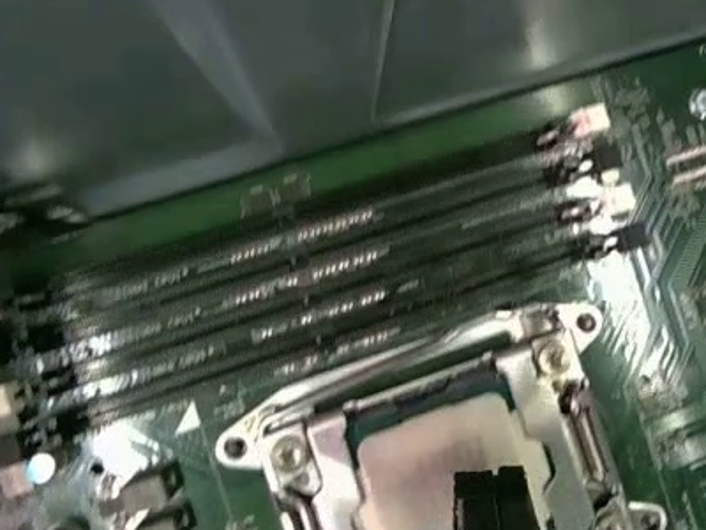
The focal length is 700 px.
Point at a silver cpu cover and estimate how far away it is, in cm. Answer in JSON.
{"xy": [359, 446], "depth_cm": 17.0}
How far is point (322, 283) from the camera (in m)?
0.175
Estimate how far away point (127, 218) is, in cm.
17.0
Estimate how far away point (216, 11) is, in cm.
7.8
